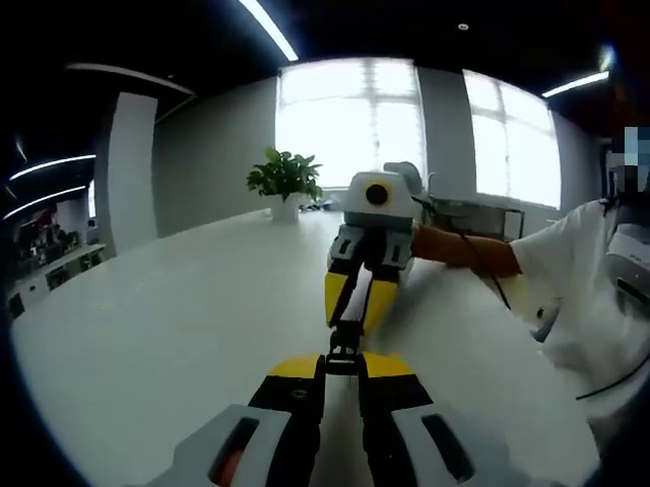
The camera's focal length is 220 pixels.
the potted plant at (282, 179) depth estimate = 36.6 in
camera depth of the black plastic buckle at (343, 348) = 5.2 in
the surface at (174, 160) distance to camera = 92.4 in
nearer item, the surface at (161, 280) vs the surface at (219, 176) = the surface at (161, 280)
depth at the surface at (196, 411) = 3.8 in
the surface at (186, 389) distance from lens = 4.5 in
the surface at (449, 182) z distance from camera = 82.6 in
